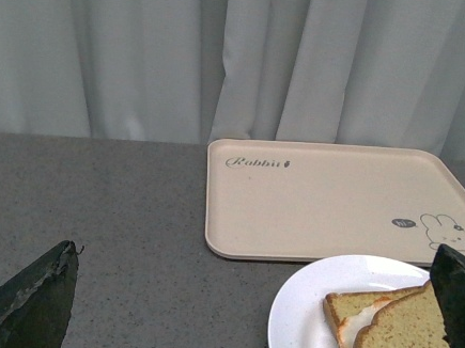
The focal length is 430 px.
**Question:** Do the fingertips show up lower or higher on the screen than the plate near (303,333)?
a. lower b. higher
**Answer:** b

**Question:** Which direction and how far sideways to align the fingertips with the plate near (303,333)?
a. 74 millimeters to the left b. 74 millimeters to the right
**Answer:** b

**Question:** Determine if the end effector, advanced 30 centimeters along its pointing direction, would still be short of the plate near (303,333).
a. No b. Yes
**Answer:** a

